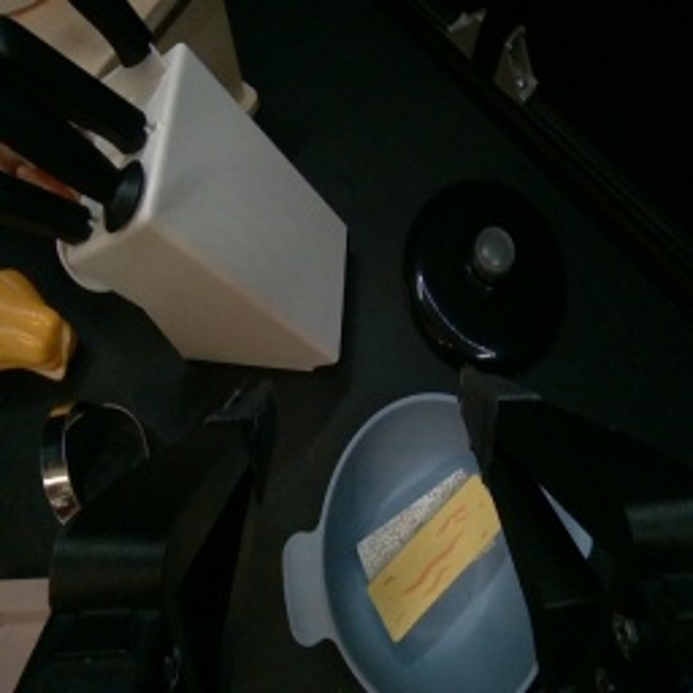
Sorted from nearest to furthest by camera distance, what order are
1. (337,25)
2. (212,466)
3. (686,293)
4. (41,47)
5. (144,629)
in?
(144,629) < (212,466) < (41,47) < (686,293) < (337,25)

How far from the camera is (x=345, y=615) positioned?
219 millimetres

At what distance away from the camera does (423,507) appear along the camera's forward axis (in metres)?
0.24

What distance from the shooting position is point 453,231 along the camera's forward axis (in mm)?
305

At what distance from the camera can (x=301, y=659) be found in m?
0.25

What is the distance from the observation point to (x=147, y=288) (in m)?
0.21

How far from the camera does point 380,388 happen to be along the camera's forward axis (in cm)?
28.8

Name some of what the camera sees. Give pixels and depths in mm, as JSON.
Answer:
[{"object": "white knife block", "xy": [234, 220], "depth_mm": 206}, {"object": "black lid", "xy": [488, 274], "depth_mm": 282}, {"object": "cleaver", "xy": [63, 112], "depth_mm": 161}, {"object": "blue-grey bowl", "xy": [374, 477], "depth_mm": 256}]

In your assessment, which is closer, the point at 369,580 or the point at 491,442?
the point at 491,442

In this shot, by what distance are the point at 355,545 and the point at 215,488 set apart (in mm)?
175

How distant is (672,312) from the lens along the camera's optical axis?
29.6cm

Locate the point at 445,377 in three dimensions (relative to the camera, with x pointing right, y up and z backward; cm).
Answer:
(6.8, -1.5, -28.9)

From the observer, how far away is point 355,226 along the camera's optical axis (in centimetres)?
32.1

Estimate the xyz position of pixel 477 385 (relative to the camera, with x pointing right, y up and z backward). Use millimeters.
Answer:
(41, -9, -132)

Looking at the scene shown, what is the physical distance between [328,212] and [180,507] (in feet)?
0.71

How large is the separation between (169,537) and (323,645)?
0.680 ft

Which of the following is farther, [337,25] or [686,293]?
[337,25]

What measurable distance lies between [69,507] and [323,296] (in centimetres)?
15.8
